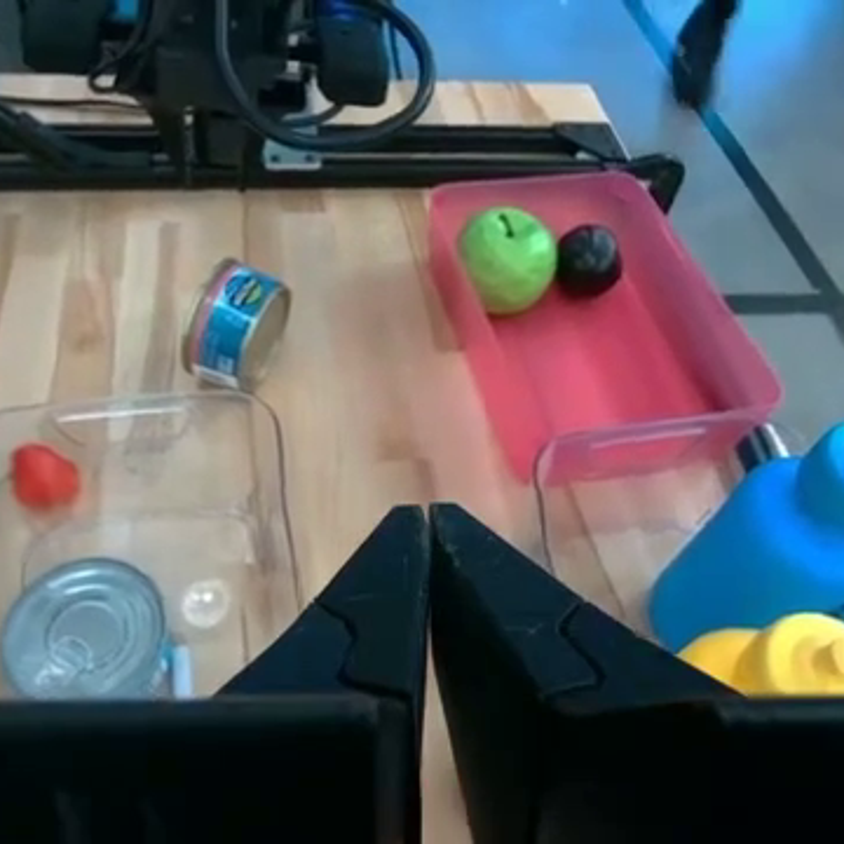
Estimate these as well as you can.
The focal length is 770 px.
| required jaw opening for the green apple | 72 mm |
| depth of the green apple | 571 mm |
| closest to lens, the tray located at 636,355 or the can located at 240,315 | The can |
